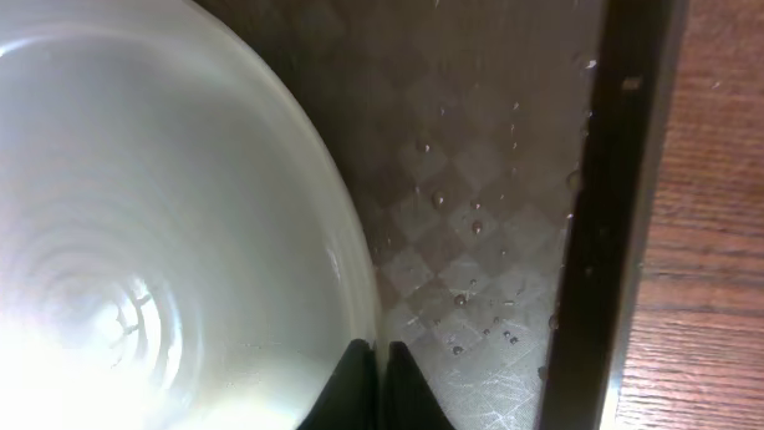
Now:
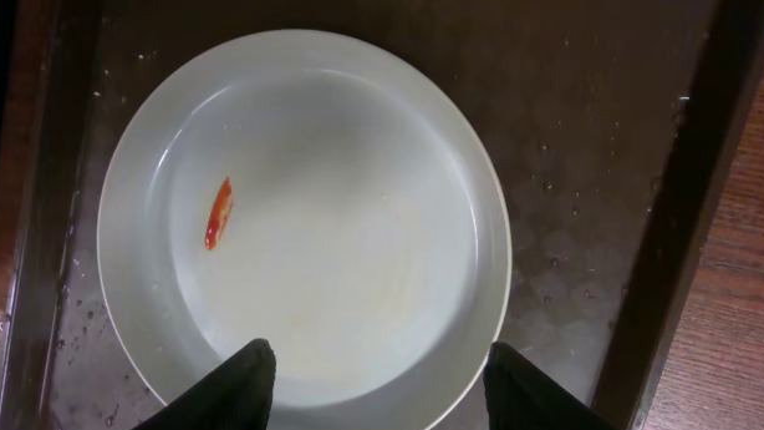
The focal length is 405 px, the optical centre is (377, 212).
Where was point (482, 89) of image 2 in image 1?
[332, 74]
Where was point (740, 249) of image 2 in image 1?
[682, 251]
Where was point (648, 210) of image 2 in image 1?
[569, 215]
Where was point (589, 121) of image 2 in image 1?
[479, 105]
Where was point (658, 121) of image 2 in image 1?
[567, 97]
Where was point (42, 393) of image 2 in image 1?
out of view
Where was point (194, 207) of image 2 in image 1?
out of view
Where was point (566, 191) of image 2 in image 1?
[463, 203]
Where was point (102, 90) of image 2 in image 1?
out of view
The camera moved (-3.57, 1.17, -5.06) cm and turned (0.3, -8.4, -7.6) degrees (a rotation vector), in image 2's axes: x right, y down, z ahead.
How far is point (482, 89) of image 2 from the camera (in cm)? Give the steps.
Match in image 1: (332, 74)
Lens distortion: small
Without the rotation = (332, 74) rotated by (-0.3, 8.4, 7.6) degrees = (410, 76)
Shift in x = 410 - 482 = -72 px
Pixels from centre = 410 - 377 = 33 px
Depth = (focal length × move right - pixels from centre × move ahead) / shift = (405 × (-3.57) - 33 × (-5.06)) / (-72) = (-1445.85 - (-166.98)) / (-72) = -1278.87 / (-72) = 17.8 cm
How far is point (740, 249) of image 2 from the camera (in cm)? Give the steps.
Match in image 1: (682, 251)
Lens distortion: small
Without the rotation = (682, 251) rotated by (-0.3, 8.4, 7.6) degrees = (778, 308)
Shift in y = 308 - 249 = 59 px
Pixels from centre = 308 - 212 = 96 px
Depth = (focal length × move down - pixels from centre × move ahead) / shift = (405 × 1.17 - 96 × (-5.06)) / 59 = (473.85 - (-485.76)) / 59 = 959.61 / 59 = 16.3 cm
